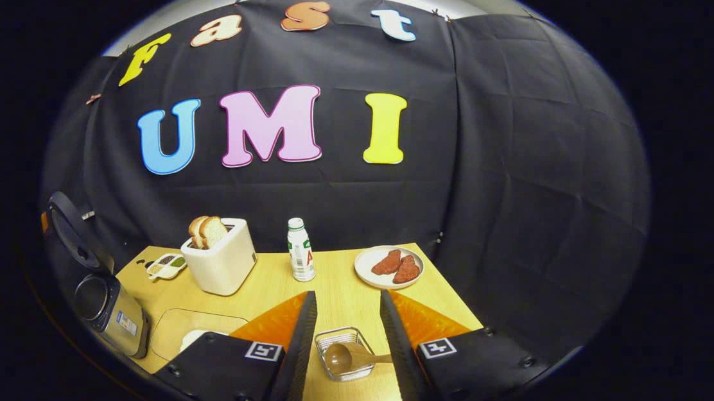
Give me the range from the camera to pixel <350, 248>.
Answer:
Roughly 85.8 centimeters.
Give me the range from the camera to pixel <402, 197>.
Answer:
Roughly 85.6 centimeters.
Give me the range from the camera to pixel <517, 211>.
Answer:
Roughly 63.9 centimeters.
